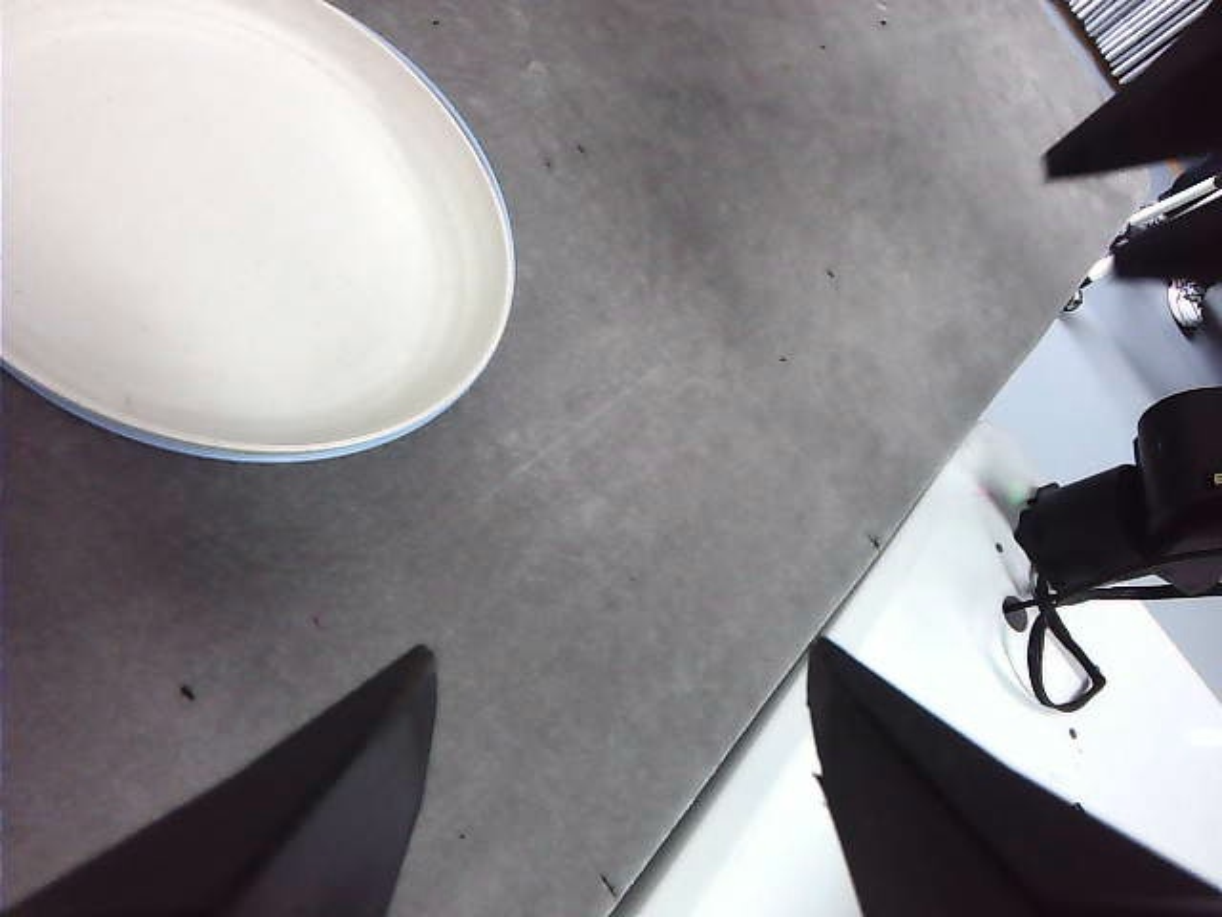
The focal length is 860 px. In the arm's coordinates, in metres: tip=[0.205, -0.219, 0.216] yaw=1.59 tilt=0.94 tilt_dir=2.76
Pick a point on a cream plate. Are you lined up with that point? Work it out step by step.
Cream plate: pixel (231, 218)
Going straight down, the gripper lands at: (339, 808)
Offset right in the image ≈ -0.071 m
Offset up in the image ≈ 0.189 m
Image right, in the arm's axes = (cos(yaw), sin(yaw)) = (cos(1.59), sin(1.59)) = (-0.019, 1.000)
Image up, in the arm's axes = (-sin(yaw), cos(yaw)) = (-1.000, -0.019)
Move = offset right × image right + offset up × image up = -0.071 × (-0.019, 1.000) + 0.189 × (-1.000, -0.019) = (-0.188, -0.075) m
Target = tip + move = (0.205, -0.219) + (-0.188, -0.075) = (0.017, -0.294) m
Length of the move = √((-0.188)² + (-0.075)²) = 0.202 m
Lined up (within 0.02 m)? 0.202 ≥ 0.02, so no
